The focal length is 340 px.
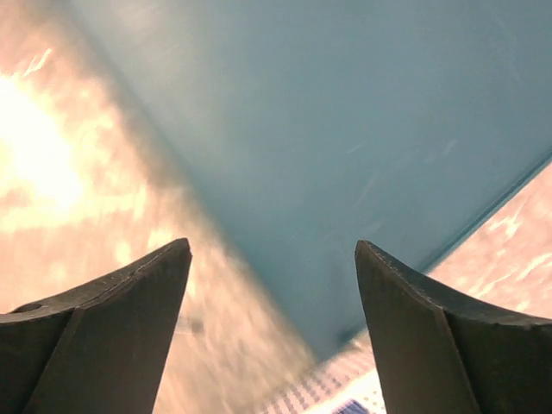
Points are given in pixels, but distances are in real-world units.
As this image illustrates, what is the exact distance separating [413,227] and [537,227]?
1.105 feet

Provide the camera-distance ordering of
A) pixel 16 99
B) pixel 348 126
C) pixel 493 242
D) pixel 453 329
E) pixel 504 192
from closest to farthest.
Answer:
pixel 453 329
pixel 348 126
pixel 504 192
pixel 16 99
pixel 493 242

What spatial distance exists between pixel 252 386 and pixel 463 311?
0.322 metres

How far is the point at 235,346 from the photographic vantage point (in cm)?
33.6

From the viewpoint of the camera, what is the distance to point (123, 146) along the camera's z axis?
30.5cm

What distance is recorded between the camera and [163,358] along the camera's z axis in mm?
119

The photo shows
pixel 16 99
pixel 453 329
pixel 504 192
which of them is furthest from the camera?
pixel 16 99

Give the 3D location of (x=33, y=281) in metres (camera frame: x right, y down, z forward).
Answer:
(-0.216, 0.066, 0.291)

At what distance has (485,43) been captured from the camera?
207 mm

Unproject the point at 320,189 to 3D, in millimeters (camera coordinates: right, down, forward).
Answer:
(20, -9, 184)

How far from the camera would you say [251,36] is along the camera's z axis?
0.173m

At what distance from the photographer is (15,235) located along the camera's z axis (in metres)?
0.286

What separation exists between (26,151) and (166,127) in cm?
20.4

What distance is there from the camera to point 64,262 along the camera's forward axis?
296mm

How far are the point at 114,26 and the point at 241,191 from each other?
0.317ft

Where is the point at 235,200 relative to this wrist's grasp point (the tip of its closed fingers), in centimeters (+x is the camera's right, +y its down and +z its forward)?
(-1.9, -2.1, 2.4)

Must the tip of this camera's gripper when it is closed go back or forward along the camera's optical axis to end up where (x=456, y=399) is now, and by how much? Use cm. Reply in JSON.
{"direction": "back", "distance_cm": 8.3}

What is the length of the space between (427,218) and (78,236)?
284 mm

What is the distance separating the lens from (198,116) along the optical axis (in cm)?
16.8

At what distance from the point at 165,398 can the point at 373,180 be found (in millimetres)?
287

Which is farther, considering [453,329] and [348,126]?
[348,126]

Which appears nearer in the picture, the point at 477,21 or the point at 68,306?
the point at 68,306

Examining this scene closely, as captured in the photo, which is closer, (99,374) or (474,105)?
(99,374)

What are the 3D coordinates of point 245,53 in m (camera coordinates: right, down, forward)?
(-0.019, -0.077, 0.173)

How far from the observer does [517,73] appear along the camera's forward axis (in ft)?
0.698

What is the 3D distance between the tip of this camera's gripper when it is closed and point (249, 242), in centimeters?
2.9

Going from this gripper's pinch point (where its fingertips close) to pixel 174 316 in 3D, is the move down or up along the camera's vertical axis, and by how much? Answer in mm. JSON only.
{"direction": "down", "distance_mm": 24}
